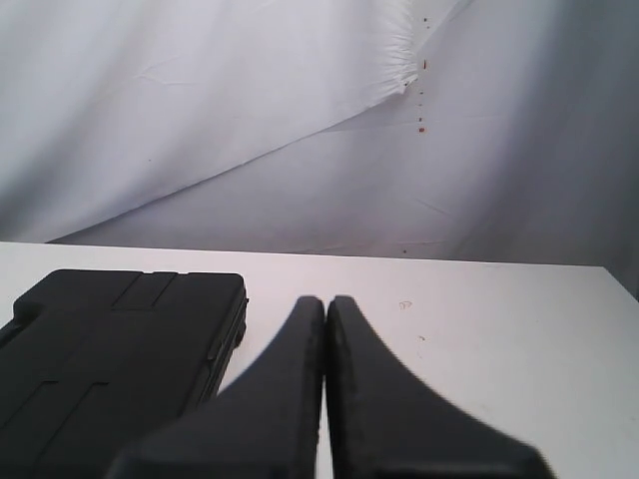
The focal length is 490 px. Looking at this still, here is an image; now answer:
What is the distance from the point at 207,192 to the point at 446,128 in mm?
478

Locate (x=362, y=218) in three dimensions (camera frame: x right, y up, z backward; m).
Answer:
(0.089, 0.004, -0.979)

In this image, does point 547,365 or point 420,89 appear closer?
point 547,365

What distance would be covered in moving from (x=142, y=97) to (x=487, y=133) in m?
0.64

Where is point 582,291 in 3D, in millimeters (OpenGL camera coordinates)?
(328, -89, -616)

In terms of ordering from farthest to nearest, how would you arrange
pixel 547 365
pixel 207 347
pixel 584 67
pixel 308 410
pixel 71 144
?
pixel 71 144 > pixel 584 67 > pixel 547 365 > pixel 207 347 > pixel 308 410

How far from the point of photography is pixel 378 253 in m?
1.00

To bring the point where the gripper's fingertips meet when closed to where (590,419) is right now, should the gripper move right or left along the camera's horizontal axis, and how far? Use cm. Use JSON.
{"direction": "right", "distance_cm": 22.7}

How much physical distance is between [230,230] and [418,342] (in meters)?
0.58

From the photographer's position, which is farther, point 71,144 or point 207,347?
point 71,144

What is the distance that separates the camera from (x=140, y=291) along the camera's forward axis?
0.49 metres

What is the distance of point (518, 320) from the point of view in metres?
0.56

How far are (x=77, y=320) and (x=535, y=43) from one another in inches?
32.44

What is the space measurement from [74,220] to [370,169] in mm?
613

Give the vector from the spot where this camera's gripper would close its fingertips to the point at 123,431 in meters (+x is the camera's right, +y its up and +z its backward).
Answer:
(-0.128, -0.104, -0.203)

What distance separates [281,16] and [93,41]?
1.107 ft

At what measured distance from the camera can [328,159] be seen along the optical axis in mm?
944

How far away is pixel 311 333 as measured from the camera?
3.74 inches

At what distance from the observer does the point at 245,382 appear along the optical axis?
7.6 cm

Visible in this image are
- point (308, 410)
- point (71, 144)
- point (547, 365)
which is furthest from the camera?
point (71, 144)

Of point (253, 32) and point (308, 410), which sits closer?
point (308, 410)

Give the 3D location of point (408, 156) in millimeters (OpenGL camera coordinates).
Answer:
(171, 121, -934)

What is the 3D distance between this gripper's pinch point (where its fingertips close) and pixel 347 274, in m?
0.54

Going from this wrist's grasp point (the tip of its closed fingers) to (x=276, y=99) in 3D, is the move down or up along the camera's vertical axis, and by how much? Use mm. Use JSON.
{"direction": "up", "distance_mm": 256}

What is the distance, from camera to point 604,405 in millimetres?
433

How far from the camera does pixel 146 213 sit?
100.6cm

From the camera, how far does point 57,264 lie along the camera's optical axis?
689 mm
